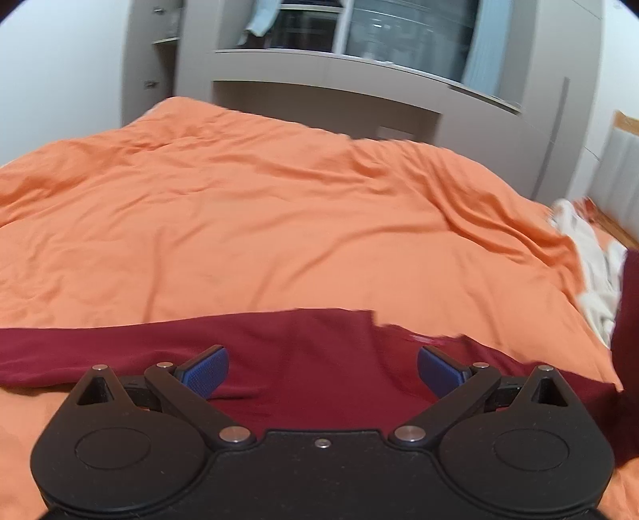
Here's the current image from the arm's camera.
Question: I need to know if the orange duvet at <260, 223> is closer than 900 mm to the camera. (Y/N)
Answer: Y

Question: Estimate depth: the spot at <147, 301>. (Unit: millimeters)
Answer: 358

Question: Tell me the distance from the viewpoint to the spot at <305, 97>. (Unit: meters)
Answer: 1.600

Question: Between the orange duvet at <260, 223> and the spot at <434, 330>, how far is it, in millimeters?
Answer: 361

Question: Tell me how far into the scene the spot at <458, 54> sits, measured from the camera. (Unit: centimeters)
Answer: 182.4

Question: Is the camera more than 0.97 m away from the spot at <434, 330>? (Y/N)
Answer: N

